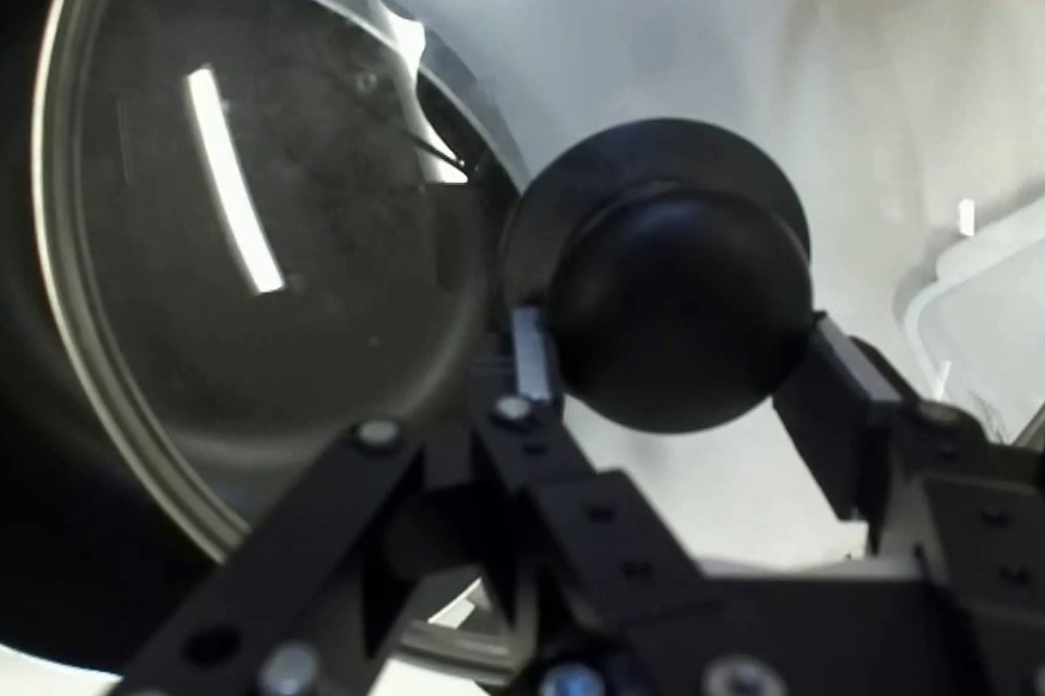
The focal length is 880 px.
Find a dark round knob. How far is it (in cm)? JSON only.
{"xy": [680, 287], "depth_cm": 13.9}
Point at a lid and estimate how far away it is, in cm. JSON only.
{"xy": [904, 4], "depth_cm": 31.7}
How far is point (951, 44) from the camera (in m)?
0.323
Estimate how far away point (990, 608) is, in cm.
8.2
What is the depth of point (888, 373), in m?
0.144
